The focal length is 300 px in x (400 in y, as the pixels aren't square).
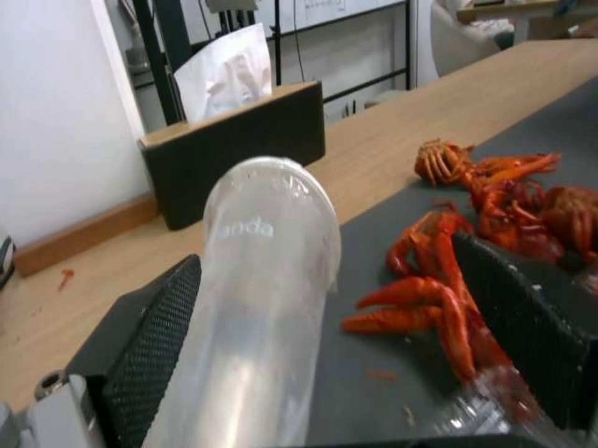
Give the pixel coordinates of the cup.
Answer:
(261, 292)

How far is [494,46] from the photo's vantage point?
1741 millimetres

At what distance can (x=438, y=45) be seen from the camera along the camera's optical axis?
2.081 m

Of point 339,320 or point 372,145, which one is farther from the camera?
point 372,145

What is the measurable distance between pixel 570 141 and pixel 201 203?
0.414 metres

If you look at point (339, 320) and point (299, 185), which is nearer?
point (299, 185)

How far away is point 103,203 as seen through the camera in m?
0.372

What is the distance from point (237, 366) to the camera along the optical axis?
0.120 m

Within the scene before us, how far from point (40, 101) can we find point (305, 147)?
0.978 feet

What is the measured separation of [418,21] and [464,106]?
285.0cm

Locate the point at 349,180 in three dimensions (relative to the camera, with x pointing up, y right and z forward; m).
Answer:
(0.043, 0.062, 0.369)

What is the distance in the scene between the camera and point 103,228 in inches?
14.46

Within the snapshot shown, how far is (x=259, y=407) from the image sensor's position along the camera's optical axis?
0.389ft

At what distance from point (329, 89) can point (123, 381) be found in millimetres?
2949

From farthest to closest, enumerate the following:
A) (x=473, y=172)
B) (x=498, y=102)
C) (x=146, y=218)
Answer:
(x=498, y=102), (x=146, y=218), (x=473, y=172)

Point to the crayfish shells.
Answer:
(448, 292)

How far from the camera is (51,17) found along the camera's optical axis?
0.305 m

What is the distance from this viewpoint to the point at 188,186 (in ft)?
1.118

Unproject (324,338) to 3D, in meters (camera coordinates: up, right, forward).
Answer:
(-0.054, 0.017, 0.197)
